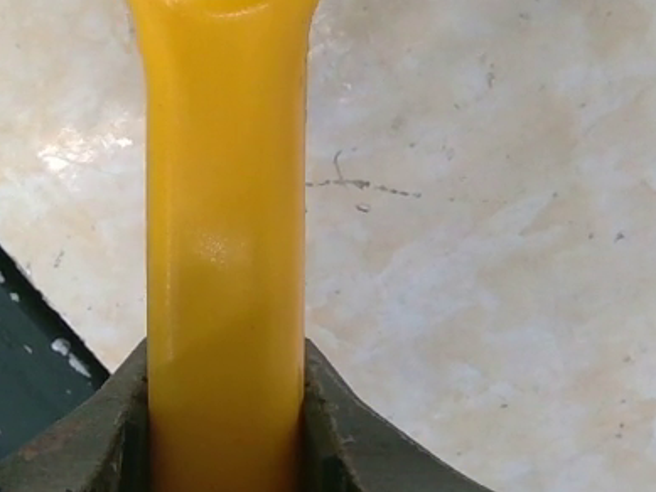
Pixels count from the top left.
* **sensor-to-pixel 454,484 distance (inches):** 3
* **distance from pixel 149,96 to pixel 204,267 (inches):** 1
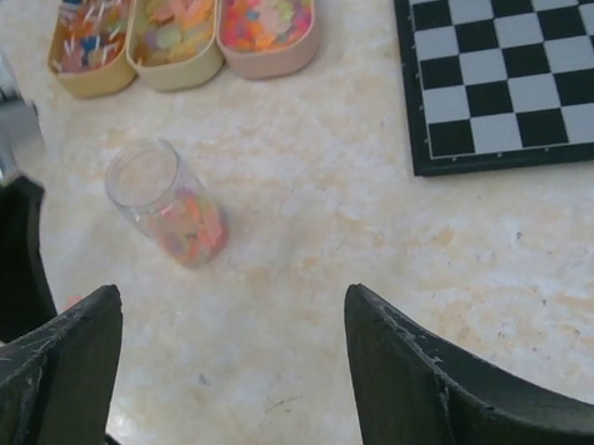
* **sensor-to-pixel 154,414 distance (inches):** 17
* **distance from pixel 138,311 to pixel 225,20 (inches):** 13
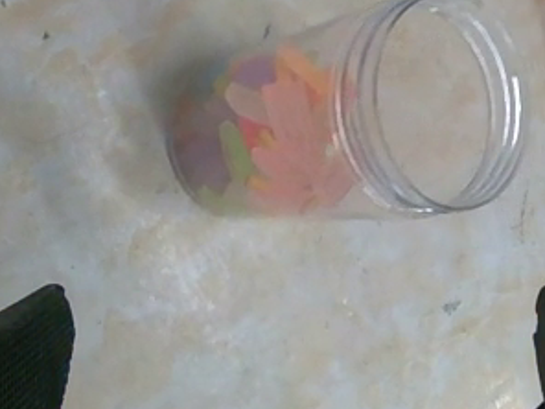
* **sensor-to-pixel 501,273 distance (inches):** 16
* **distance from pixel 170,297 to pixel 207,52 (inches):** 4
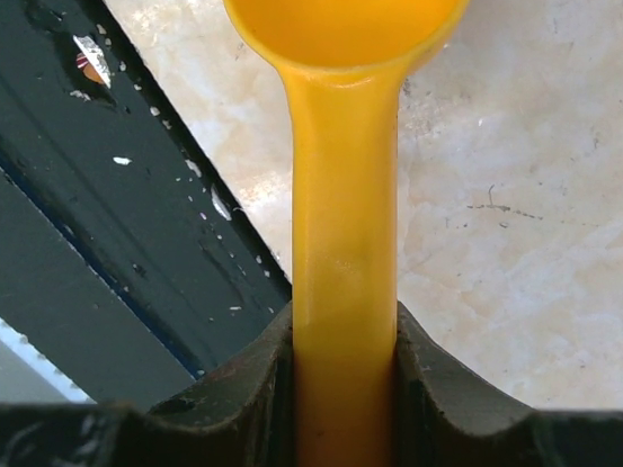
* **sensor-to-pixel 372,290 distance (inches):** 4
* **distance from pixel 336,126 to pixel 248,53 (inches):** 3
